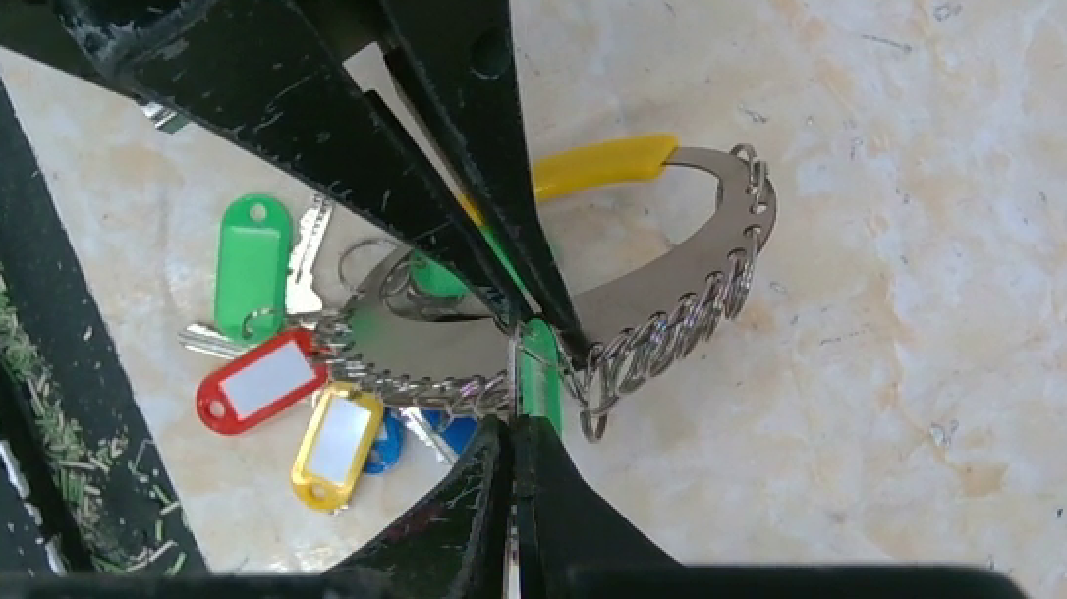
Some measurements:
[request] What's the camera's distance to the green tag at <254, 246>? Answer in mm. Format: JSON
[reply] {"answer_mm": 248}
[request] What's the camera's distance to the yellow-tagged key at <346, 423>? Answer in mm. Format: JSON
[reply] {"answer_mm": 257}
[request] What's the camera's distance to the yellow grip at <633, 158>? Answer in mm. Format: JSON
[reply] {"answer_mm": 238}
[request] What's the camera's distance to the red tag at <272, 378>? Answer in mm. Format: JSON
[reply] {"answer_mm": 254}
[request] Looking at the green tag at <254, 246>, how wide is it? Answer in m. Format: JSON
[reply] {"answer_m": 0.021}
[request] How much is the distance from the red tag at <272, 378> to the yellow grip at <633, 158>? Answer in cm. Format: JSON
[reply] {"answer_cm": 13.7}
